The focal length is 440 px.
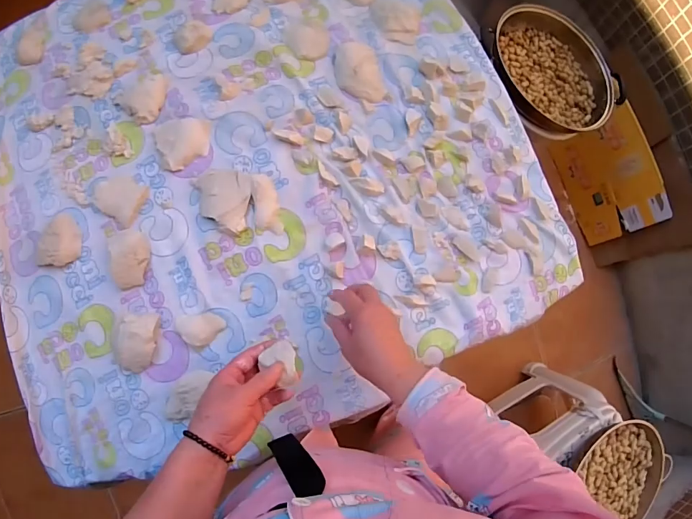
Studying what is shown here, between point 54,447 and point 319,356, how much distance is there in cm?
43.4

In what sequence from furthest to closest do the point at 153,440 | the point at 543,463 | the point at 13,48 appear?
the point at 13,48
the point at 153,440
the point at 543,463

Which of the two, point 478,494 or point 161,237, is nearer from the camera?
point 478,494

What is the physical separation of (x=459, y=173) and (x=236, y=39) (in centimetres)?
41.3

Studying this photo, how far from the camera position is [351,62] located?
652 millimetres

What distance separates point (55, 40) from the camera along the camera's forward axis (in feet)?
2.064

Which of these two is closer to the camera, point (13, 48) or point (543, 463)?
point (543, 463)

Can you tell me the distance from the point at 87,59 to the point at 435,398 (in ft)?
2.484

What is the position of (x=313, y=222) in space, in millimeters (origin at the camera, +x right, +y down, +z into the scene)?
(-44, -51, 610)

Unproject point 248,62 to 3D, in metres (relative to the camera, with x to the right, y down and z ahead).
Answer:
(-0.141, -0.316, 0.642)

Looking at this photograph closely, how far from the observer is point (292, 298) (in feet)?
1.940

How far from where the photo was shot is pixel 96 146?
23.70 inches

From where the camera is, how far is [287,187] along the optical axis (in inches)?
24.16

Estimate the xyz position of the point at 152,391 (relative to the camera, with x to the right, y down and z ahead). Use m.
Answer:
(-0.266, 0.185, 0.554)

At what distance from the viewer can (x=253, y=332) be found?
580 mm

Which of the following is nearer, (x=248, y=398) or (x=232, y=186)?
(x=248, y=398)

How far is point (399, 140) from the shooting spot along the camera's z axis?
2.140ft

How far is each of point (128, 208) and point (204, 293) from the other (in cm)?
16.8

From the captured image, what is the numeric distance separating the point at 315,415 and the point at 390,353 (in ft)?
0.569

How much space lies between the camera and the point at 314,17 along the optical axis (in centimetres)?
68.1

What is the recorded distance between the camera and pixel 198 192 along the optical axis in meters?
0.604

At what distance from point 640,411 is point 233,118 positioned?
61.08 inches

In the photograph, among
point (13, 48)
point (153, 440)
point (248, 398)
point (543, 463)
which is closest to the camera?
point (543, 463)
